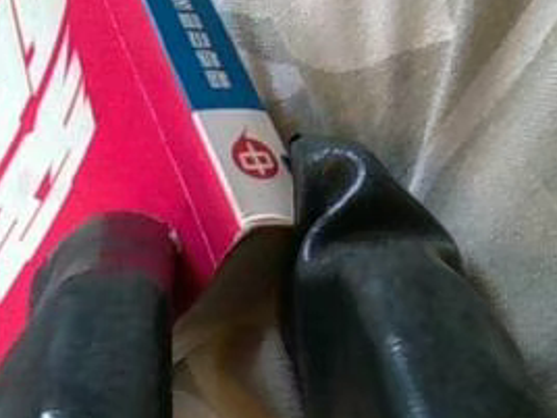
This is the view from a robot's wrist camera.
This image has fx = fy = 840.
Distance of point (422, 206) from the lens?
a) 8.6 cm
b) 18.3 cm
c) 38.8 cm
a

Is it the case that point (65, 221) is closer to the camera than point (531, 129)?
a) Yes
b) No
b

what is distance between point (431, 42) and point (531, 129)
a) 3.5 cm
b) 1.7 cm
b

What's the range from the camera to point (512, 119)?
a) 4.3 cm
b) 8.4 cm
b

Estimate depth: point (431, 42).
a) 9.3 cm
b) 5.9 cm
a

